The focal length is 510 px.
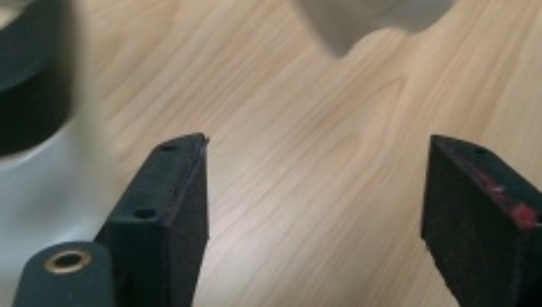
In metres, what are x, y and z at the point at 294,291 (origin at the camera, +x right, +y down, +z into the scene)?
(0.007, 0.041, 0.151)

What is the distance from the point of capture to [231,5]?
0.895 feet

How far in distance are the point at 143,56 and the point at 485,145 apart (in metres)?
0.15

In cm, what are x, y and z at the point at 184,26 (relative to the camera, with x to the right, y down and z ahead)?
(-4.4, -6.5, 25.6)

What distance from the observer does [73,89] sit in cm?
9.8

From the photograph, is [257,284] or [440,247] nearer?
[440,247]

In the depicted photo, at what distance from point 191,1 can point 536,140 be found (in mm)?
184

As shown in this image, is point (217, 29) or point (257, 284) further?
point (217, 29)

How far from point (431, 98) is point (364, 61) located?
38mm

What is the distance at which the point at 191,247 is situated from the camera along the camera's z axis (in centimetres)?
8.7

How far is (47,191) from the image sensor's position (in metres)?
0.17

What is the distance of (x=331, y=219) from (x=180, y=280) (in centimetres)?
9.8

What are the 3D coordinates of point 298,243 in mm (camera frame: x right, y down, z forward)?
(9, 29, 163)

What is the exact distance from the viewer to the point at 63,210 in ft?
0.55

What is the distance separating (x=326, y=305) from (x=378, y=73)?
0.12 meters

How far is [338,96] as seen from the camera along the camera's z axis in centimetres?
22.0

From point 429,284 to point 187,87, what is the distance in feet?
0.41

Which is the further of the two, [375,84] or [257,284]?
[375,84]

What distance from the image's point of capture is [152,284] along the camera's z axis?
0.241 ft

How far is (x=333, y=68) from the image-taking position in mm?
235

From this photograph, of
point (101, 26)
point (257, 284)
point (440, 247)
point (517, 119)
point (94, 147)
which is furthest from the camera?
point (101, 26)

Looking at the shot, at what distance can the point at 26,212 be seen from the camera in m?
0.17

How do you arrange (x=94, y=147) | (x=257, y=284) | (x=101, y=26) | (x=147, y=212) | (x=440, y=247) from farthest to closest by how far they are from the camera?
(x=101, y=26) > (x=94, y=147) > (x=257, y=284) > (x=440, y=247) > (x=147, y=212)
